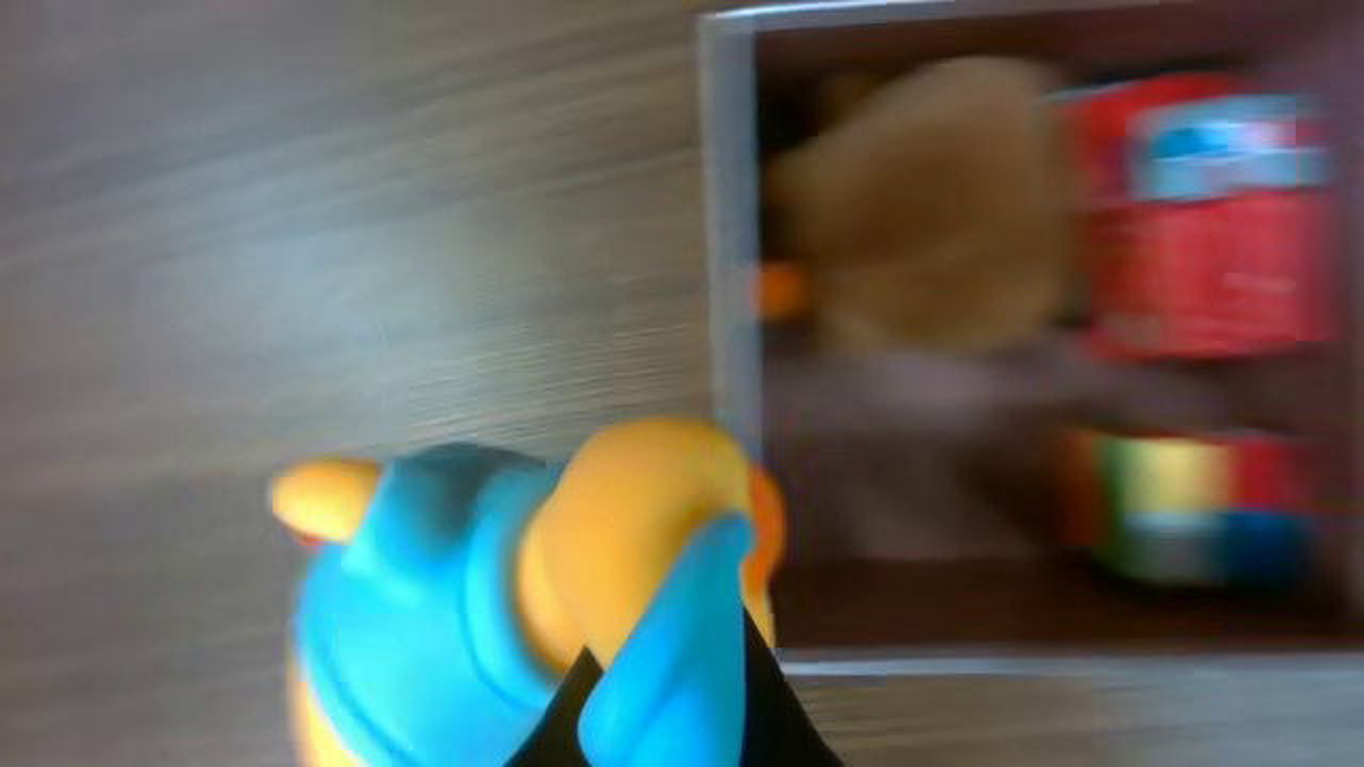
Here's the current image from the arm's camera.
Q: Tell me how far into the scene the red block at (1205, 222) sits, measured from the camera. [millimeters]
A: 205
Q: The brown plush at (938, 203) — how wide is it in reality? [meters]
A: 0.087
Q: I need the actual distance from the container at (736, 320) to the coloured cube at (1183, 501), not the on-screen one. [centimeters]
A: 16.5
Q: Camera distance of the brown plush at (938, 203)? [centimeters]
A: 20.1
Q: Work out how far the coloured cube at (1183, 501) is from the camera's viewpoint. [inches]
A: 9.0
